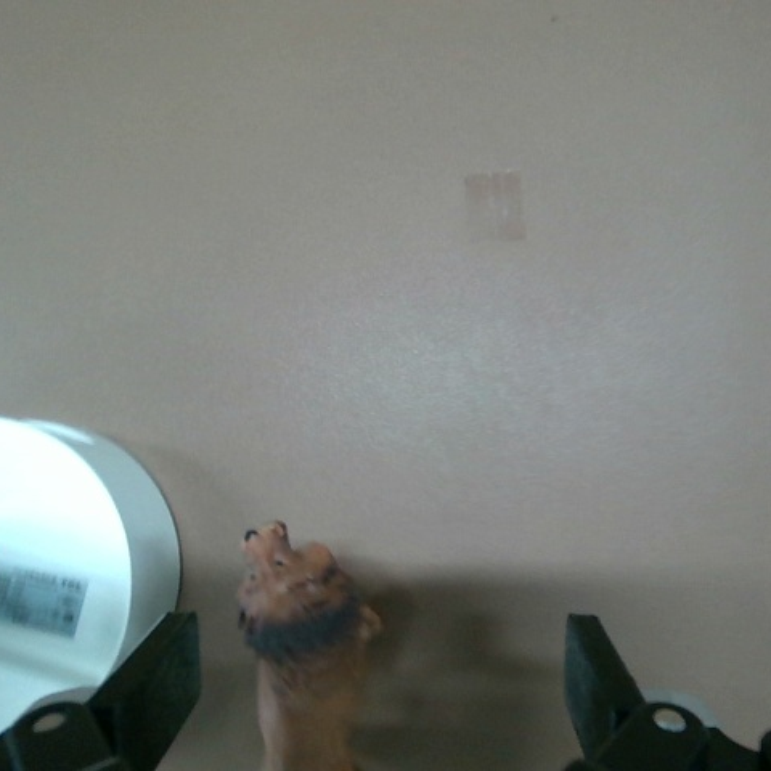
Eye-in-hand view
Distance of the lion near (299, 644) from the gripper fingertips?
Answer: 2.7 cm
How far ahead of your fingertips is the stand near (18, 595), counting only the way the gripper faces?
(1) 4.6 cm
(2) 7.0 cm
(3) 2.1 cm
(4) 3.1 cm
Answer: 1
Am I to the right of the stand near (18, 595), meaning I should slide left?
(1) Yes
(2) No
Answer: 1
